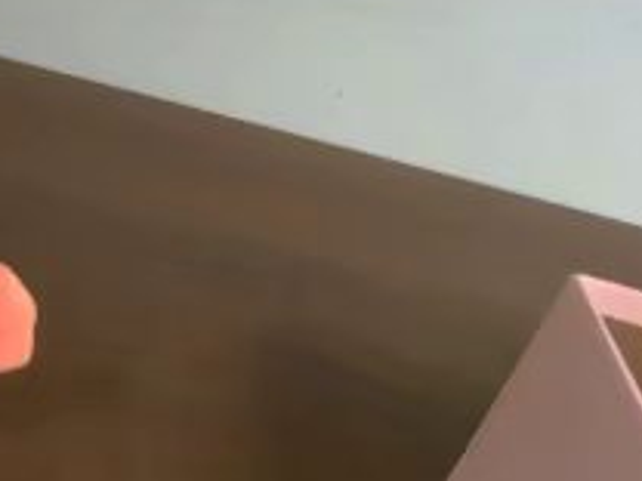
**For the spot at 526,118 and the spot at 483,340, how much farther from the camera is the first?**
155 mm

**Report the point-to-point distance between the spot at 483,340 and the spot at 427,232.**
95 mm

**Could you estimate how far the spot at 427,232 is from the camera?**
577 mm

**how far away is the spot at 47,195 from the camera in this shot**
468 mm

